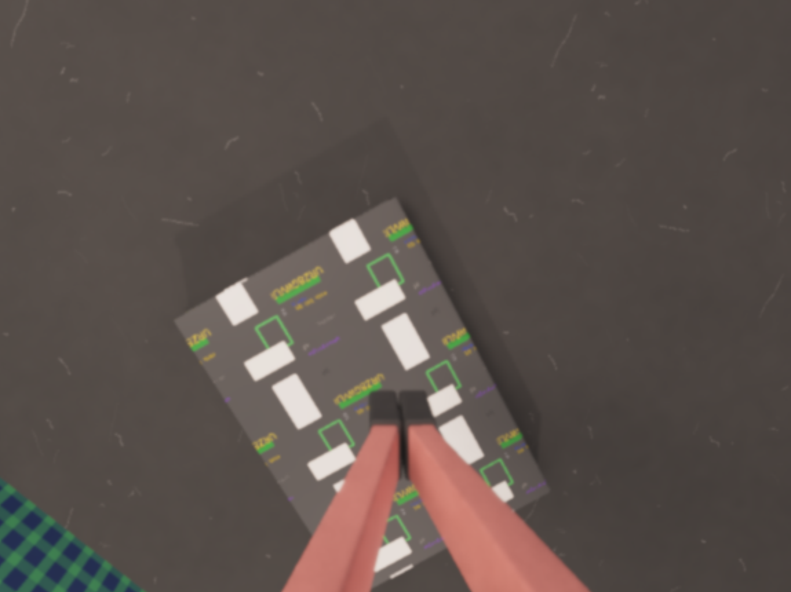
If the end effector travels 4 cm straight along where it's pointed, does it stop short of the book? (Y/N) Y
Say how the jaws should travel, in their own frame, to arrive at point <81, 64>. Reaching point <81, 64> means the fingers travel 14.4 cm left, 13.3 cm up and 8.5 cm forward.
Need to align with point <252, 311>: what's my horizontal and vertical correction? The lateral and vertical move bringing the gripper in line with point <252, 311> is 6.4 cm left and 1.6 cm up.
